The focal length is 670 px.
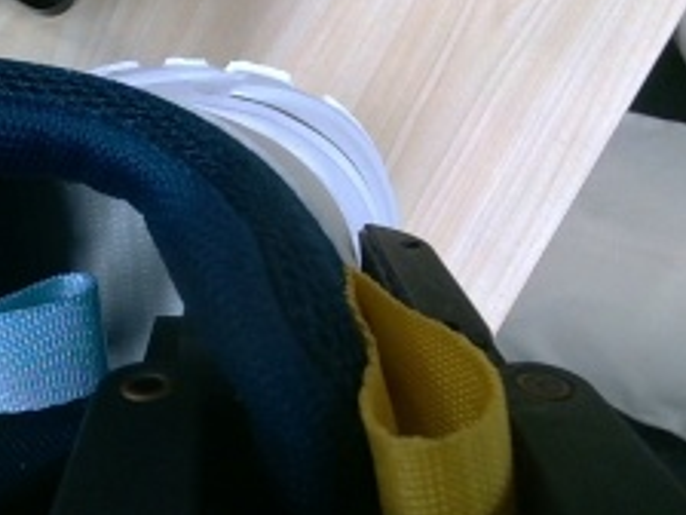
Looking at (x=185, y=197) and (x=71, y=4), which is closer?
(x=185, y=197)

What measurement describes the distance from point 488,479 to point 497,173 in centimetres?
26.0

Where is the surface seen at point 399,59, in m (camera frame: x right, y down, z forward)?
(0.024, -0.087, 0.297)

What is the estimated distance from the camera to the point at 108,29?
0.899 ft

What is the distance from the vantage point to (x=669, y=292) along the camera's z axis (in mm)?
416

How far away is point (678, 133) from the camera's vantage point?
0.459 m

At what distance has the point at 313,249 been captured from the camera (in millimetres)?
84

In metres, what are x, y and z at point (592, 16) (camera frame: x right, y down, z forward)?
(0.108, -0.107, 0.309)

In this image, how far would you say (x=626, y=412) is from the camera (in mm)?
459

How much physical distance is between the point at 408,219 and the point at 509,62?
0.082 m

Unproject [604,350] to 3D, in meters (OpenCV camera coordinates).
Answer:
(0.155, 0.056, 0.428)

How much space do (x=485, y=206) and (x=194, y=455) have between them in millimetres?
265

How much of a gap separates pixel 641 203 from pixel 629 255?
3.3cm

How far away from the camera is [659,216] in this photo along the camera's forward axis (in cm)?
42.0

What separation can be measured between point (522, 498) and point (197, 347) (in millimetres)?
39

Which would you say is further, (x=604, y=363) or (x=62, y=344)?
(x=604, y=363)

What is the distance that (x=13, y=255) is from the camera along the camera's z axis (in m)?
0.089

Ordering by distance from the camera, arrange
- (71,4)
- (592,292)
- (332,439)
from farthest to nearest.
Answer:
(592,292)
(71,4)
(332,439)

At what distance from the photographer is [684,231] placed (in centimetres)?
41.9

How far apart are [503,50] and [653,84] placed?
27.0cm

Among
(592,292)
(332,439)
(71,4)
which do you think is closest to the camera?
(332,439)

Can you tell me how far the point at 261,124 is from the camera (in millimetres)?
145
